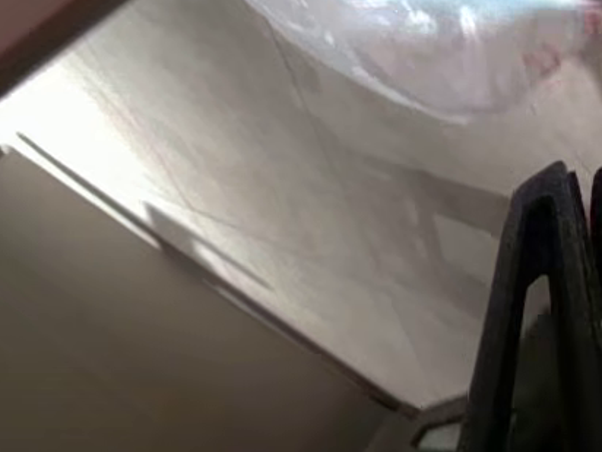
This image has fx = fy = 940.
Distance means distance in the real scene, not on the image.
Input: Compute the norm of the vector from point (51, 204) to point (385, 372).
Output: 19.6 inches.
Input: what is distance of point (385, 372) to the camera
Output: 42.6 inches.
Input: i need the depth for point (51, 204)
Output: 51.2 inches.
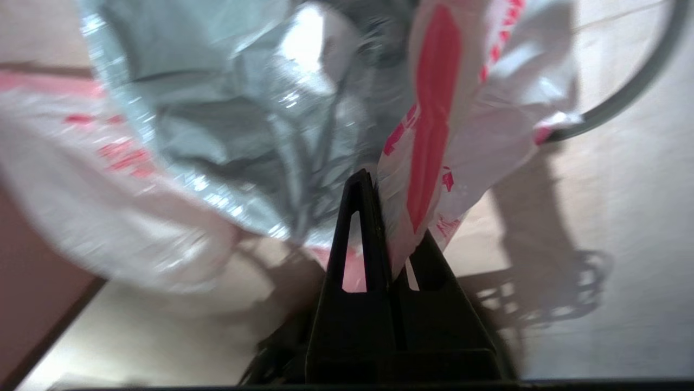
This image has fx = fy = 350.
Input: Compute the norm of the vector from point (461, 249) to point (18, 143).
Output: 28.8 inches.
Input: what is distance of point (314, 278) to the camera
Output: 27.4 inches.
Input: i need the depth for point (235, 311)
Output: 31.9 inches.
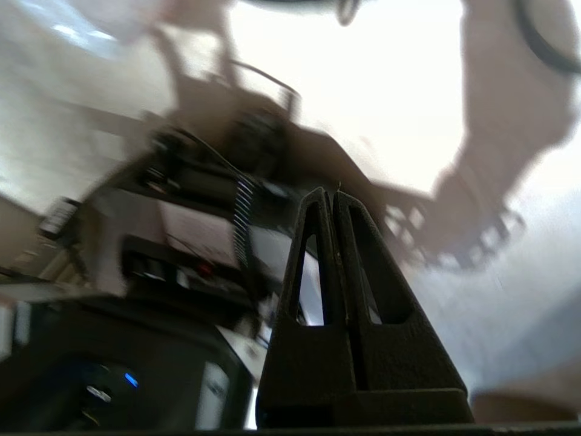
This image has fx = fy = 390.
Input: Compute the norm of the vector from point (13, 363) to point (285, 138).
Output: 18.6 inches.
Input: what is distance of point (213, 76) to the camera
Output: 24.3 inches.
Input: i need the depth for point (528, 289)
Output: 28.8 inches.
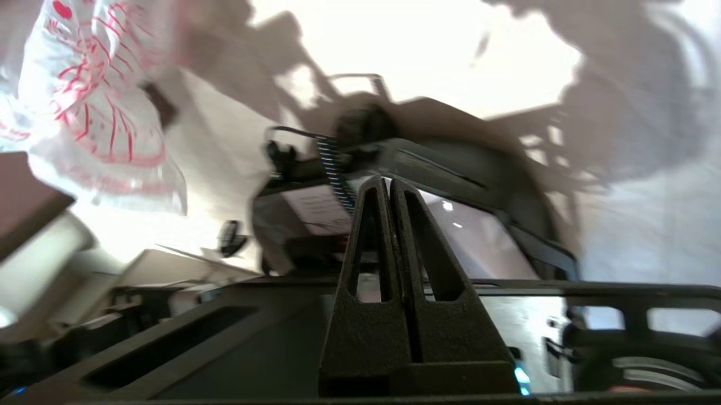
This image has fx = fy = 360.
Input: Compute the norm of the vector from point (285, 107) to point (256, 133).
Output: 4.6 inches.
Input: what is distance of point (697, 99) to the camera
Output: 18.9 inches.
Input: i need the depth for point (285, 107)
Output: 28.8 inches.
